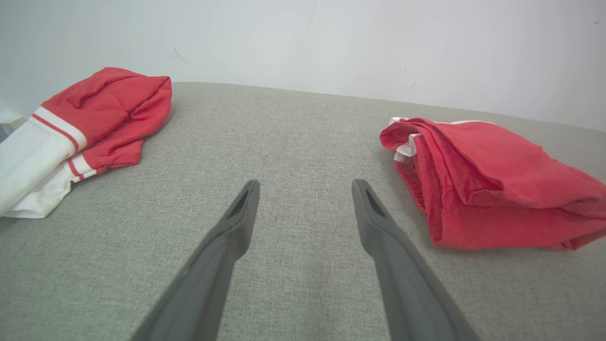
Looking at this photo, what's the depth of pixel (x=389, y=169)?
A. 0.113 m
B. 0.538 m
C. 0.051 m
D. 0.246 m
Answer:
D
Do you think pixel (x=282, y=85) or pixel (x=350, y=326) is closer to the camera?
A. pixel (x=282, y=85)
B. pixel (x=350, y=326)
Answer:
B
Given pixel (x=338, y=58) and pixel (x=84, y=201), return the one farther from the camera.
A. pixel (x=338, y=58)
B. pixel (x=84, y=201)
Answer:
A
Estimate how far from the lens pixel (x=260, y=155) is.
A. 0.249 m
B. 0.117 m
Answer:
A
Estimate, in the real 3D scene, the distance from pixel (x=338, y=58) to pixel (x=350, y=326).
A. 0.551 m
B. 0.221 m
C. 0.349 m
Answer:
A
